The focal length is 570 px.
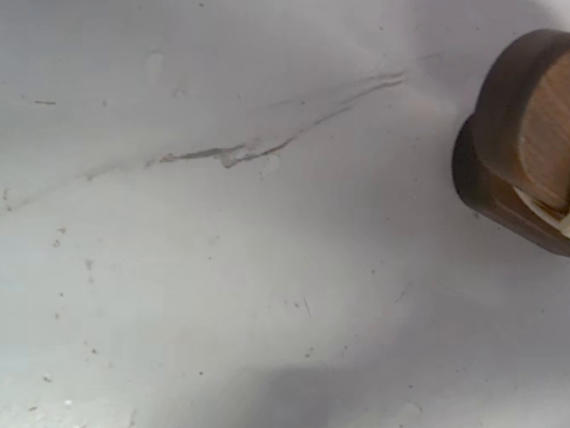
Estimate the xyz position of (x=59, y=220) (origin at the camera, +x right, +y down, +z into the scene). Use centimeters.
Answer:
(-7.2, 0.3, 19.0)

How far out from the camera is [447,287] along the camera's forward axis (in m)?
0.290

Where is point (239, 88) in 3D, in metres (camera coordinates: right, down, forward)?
(-0.017, -0.043, 0.216)

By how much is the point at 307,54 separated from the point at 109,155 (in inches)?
3.37

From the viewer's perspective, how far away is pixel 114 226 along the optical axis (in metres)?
0.199

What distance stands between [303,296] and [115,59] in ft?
0.373

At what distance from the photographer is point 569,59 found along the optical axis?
17.7 cm

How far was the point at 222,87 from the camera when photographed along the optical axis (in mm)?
213

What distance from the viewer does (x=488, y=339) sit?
0.314 m

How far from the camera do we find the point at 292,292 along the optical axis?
0.240 metres

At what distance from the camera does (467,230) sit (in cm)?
29.2

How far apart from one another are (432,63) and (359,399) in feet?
0.495

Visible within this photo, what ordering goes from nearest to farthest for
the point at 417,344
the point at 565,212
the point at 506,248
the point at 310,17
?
1. the point at 565,212
2. the point at 310,17
3. the point at 417,344
4. the point at 506,248

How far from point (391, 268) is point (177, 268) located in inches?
4.16

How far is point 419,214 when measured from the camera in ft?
0.895

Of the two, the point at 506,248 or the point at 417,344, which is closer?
the point at 417,344

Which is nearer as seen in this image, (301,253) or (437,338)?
(301,253)

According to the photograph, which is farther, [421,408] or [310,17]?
[421,408]

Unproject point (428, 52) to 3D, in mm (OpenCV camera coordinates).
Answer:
(66, -68, 261)

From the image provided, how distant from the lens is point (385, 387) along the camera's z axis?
0.907 ft

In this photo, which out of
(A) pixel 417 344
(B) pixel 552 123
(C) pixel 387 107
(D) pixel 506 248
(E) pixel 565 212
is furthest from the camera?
(D) pixel 506 248

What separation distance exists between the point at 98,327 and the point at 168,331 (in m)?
0.025

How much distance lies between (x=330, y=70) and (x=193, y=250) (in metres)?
0.088
